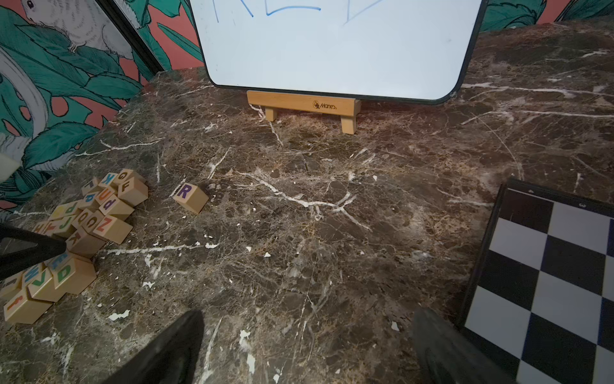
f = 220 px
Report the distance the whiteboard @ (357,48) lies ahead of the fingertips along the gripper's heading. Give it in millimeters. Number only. 258
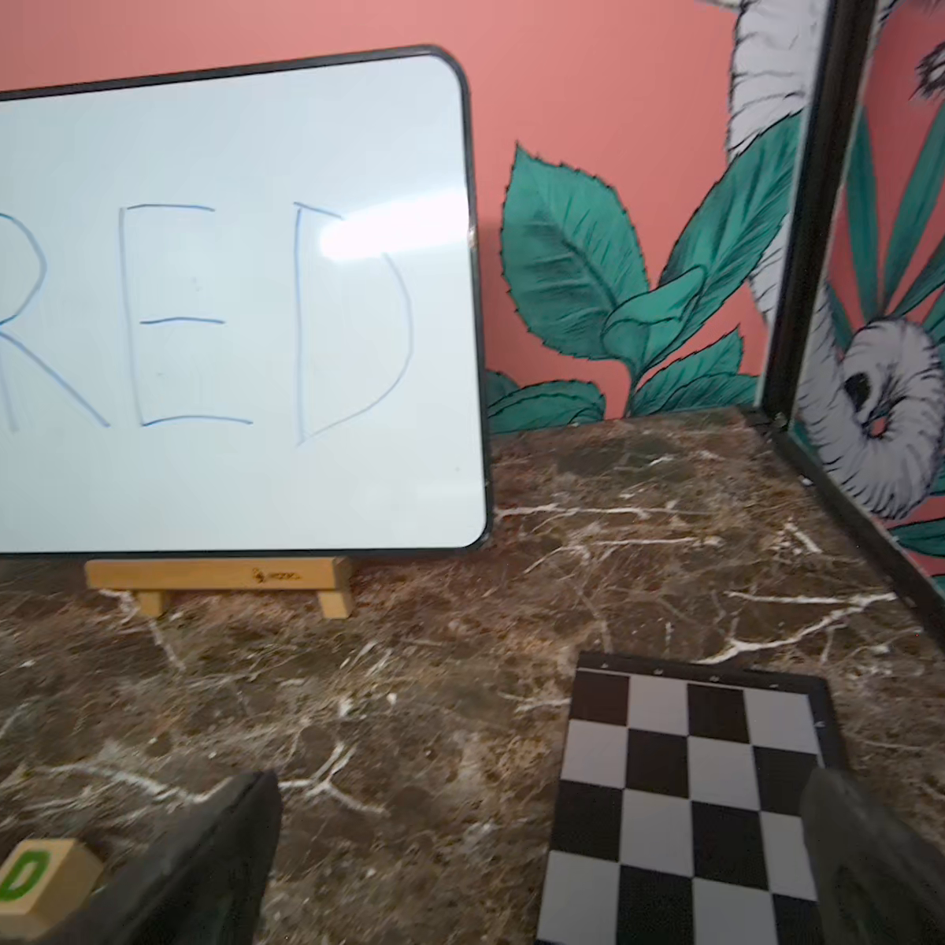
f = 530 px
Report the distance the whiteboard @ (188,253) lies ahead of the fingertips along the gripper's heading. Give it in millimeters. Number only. 316
